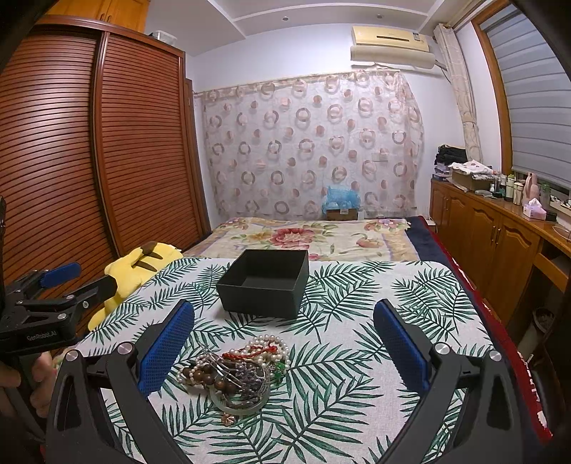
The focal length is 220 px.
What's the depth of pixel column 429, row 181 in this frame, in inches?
74.1 inches

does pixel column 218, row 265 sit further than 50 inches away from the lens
no

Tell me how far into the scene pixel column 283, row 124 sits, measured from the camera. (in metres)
1.993 metres

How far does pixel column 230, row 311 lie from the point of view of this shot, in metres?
0.350 metres

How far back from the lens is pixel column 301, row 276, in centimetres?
34.6 centimetres

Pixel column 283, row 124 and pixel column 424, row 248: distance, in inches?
68.2 inches

